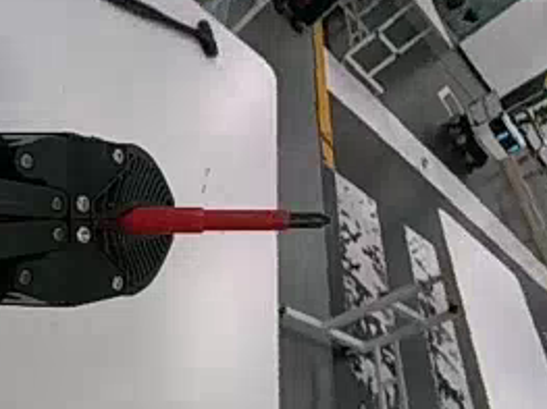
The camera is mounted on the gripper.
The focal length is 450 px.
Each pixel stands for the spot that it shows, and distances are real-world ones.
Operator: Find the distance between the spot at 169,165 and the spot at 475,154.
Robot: about 17.3 feet
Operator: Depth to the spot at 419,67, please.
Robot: about 19.2 feet
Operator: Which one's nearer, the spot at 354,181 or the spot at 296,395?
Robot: the spot at 296,395
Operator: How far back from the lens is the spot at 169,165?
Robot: about 2.0 feet
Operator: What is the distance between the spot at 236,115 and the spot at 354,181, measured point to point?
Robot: about 6.8 feet
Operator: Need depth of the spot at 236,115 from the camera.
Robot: about 2.6 feet
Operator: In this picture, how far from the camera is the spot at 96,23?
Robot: about 2.1 feet
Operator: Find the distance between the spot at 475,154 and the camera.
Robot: about 17.1 feet
